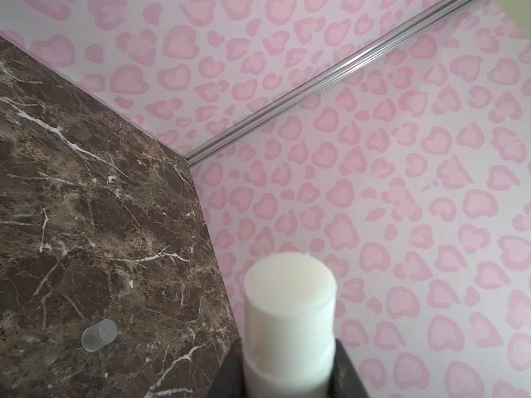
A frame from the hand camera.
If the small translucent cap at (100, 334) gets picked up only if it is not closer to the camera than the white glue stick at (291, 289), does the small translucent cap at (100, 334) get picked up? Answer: Yes.
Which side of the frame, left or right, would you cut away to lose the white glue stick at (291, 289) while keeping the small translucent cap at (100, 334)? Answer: Right.
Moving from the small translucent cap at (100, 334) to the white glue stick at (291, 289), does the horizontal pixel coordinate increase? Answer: Yes.
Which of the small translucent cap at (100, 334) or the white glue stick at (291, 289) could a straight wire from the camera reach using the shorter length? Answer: The white glue stick.
